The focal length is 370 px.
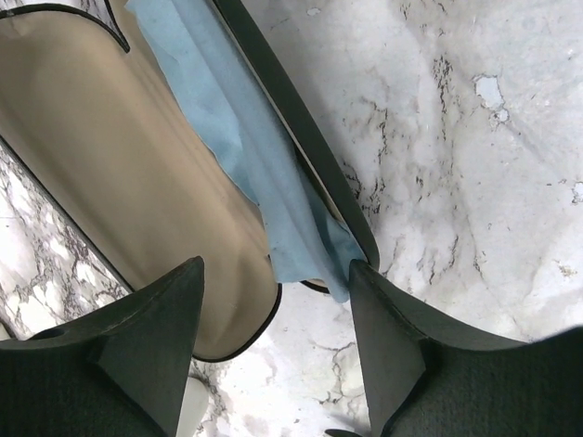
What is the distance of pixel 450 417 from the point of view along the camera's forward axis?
0.06m

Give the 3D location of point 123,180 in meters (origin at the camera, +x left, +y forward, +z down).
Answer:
(0.073, 0.158, -0.017)

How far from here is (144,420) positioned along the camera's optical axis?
88 millimetres

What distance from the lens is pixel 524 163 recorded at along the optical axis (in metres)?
0.14

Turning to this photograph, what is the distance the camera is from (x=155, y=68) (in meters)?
0.16

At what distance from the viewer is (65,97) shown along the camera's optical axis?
0.15 m

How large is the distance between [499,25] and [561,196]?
2.77 inches

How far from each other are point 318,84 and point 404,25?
38mm

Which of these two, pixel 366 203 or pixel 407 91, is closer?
pixel 407 91

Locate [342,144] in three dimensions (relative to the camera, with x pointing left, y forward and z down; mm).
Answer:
(-22, 158, -32)

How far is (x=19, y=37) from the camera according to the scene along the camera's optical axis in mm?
135

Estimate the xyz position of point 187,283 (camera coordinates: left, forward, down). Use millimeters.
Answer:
(36, 124, 22)

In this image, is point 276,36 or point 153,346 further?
point 276,36

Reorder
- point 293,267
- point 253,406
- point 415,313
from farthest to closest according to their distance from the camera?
point 253,406
point 293,267
point 415,313

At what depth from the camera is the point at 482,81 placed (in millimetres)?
133

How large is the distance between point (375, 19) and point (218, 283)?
13.0 cm

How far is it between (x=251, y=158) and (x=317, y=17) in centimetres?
5.9

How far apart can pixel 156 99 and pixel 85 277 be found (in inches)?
6.08

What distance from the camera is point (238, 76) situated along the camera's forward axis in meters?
0.12

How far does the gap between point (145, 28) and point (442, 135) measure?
0.13 meters

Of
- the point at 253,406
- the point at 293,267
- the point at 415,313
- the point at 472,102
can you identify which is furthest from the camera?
the point at 253,406

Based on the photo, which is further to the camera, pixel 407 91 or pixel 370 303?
pixel 407 91

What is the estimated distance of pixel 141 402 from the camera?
0.285ft
